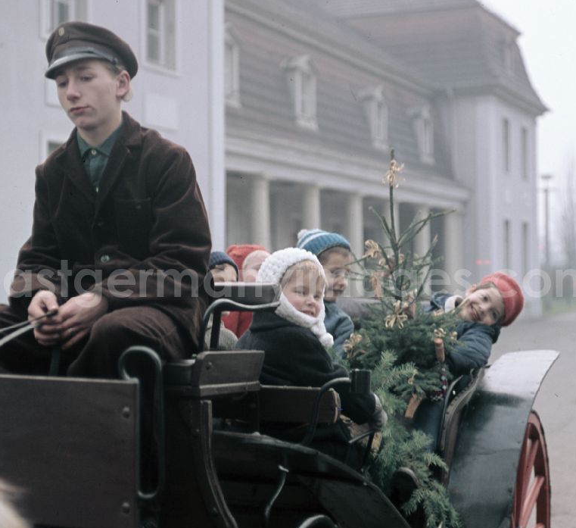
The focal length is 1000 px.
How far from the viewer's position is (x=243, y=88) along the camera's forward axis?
17265 millimetres

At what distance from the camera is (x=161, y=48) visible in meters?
11.3

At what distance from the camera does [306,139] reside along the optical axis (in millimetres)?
18623

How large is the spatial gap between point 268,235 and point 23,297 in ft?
54.2

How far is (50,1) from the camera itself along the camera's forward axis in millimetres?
10013

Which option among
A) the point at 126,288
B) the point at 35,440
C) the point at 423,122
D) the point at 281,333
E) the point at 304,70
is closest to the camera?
the point at 35,440

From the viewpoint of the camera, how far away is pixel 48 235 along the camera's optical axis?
2.56 m

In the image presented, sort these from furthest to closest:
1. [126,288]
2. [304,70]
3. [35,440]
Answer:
[304,70], [126,288], [35,440]

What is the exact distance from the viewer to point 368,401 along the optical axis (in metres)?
2.74

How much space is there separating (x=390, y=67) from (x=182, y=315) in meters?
22.8

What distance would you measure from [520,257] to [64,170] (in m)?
23.3

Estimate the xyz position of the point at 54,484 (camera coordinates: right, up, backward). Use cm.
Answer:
(-44, -41, -184)

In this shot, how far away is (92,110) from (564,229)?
2004 cm

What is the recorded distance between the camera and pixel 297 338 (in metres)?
2.67

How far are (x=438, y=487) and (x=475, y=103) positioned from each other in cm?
2430

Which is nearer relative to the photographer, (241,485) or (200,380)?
(200,380)

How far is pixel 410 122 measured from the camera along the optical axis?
970 inches

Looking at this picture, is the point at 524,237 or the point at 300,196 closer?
the point at 300,196

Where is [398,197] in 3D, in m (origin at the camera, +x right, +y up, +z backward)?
(2.39, 1.44, -21.77)

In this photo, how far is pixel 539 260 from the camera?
2679cm

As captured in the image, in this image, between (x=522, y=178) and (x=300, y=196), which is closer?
(x=300, y=196)

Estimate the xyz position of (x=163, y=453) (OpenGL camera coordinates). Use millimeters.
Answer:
(-243, -371, -1938)

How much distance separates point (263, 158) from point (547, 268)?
1662 cm
